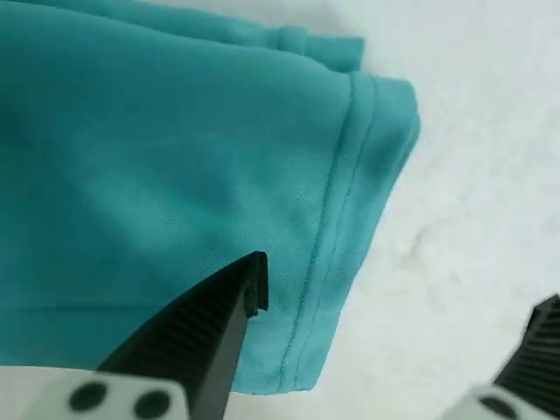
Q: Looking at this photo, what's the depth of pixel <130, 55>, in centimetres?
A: 12.2
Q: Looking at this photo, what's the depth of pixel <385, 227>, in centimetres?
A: 16.4
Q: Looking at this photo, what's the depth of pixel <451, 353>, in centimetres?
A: 19.5
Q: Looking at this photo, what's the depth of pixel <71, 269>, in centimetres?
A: 15.8
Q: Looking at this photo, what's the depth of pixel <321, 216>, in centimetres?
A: 14.5
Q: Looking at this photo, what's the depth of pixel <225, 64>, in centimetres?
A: 12.1
